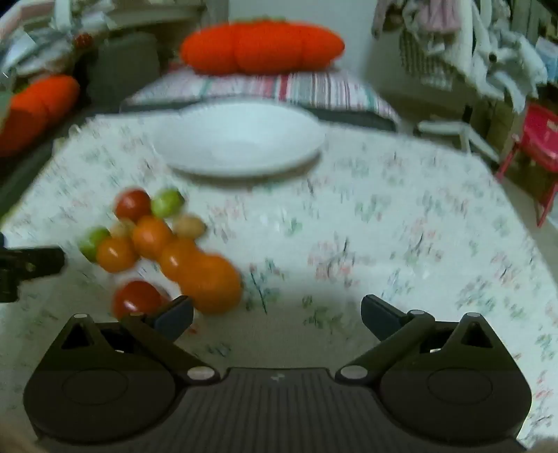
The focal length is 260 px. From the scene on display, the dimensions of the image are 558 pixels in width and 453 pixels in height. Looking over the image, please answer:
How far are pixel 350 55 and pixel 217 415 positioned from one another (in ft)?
6.723

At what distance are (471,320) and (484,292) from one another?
0.651 feet

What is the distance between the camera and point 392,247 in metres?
0.235

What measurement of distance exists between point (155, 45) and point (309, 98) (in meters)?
0.523

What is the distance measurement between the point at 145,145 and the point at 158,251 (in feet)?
0.749

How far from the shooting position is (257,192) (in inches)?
10.88

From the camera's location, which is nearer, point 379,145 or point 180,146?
point 180,146

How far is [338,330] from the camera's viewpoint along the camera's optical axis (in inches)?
7.39

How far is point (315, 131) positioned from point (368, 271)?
0.200 meters

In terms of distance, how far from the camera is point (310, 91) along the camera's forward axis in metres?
0.433

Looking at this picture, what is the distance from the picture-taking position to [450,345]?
2.30 inches

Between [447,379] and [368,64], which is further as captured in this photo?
[368,64]

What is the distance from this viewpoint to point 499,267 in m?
0.215

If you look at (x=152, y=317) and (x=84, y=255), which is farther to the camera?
(x=84, y=255)

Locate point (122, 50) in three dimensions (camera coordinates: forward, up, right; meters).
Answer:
(0.432, 0.466, -0.385)

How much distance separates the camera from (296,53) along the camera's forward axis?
0.427 meters

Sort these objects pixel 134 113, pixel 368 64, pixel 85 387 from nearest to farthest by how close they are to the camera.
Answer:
1. pixel 85 387
2. pixel 134 113
3. pixel 368 64

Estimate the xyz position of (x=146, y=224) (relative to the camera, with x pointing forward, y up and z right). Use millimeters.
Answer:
(208, 10, -114)

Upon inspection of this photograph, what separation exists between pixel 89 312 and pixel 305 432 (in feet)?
0.791

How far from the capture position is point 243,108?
14.55 inches

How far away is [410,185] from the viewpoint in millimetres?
291

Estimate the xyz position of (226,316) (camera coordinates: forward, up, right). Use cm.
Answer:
(19.5, -6.2, -4.0)

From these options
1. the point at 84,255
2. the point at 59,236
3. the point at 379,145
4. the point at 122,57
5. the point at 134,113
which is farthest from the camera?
the point at 122,57
